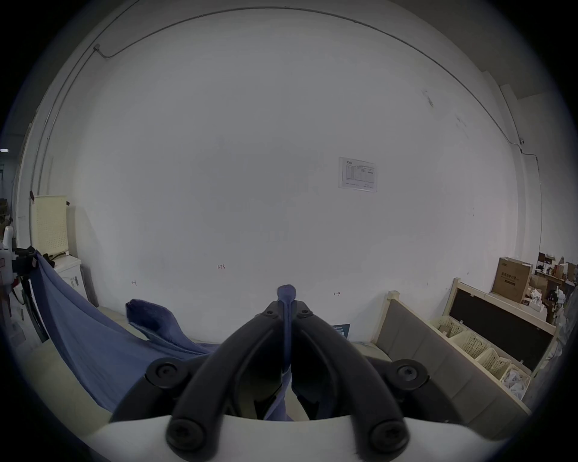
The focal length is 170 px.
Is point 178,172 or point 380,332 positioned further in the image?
point 380,332

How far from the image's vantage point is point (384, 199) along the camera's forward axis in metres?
0.84

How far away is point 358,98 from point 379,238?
0.84 meters

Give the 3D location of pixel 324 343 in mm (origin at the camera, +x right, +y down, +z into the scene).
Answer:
(15, 49, 64)

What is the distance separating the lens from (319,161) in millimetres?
796

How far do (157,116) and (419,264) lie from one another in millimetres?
1925

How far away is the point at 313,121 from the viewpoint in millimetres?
768

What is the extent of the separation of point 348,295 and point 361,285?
0.09m

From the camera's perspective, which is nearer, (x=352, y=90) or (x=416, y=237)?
(x=352, y=90)

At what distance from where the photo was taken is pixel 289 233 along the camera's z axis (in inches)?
32.26

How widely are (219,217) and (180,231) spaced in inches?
9.13

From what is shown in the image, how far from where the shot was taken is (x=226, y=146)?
2.454 ft

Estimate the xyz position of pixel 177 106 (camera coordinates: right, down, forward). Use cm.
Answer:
(-66.1, -74.0, 68.3)

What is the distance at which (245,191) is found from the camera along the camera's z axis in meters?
0.78

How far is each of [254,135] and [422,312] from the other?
1.66 meters

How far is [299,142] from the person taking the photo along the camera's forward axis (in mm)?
776

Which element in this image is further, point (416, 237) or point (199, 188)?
point (416, 237)

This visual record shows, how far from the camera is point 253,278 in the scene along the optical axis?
0.82 metres

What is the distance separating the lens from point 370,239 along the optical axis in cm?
86.0

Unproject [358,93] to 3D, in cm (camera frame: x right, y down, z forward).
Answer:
(42.3, -84.0, 75.9)

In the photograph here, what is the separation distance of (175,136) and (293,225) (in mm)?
821
